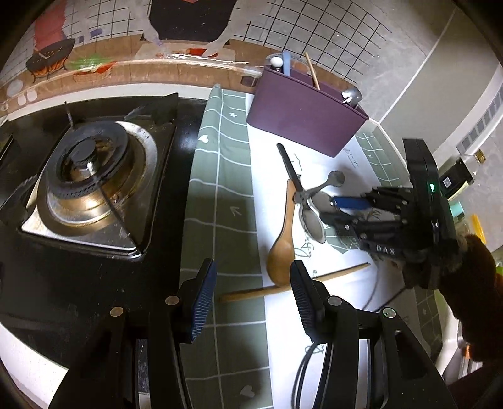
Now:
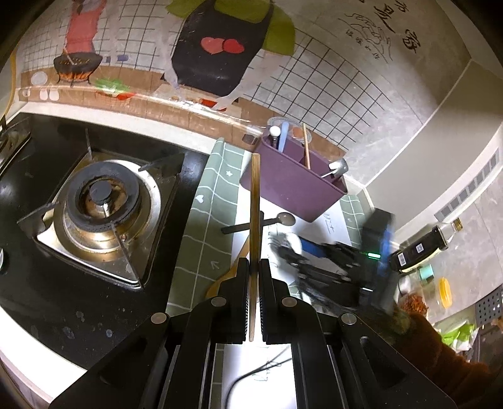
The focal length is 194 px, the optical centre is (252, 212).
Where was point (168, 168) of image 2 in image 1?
[160, 113]
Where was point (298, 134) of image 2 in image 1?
[301, 69]
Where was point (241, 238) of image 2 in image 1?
[261, 178]
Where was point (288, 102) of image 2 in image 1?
[284, 37]
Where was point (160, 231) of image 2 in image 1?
[159, 181]
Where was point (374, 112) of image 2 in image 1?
[376, 42]
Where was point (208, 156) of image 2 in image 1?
[206, 101]
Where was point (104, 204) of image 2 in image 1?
[88, 164]
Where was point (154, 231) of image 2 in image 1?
[151, 182]
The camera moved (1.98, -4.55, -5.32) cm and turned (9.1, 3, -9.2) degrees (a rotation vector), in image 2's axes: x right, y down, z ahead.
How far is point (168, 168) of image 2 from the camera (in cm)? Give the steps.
Same point in image 1: (160, 113)
Lens distortion: too large to triangulate
Depth ≈ 27.8 cm
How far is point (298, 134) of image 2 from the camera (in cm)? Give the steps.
Same point in image 1: (301, 69)
Lens distortion: too large to triangulate
Depth ≈ 42.4 cm
